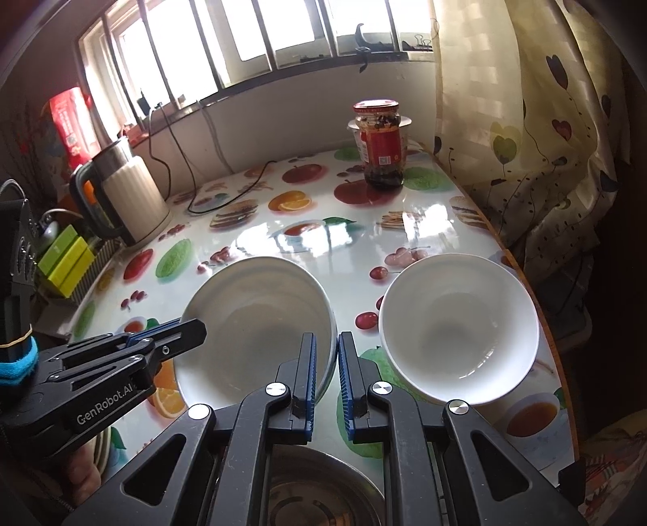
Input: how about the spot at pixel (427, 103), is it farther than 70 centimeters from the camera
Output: no
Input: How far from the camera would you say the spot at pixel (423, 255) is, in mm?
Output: around 256 millimeters
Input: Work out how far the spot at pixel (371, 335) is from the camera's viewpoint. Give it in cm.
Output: around 20.9 centimeters
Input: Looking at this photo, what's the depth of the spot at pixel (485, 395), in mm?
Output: around 106 millimeters
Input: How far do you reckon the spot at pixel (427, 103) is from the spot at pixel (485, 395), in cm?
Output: around 58.9 centimeters
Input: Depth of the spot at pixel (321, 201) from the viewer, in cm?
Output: around 37.6 centimeters
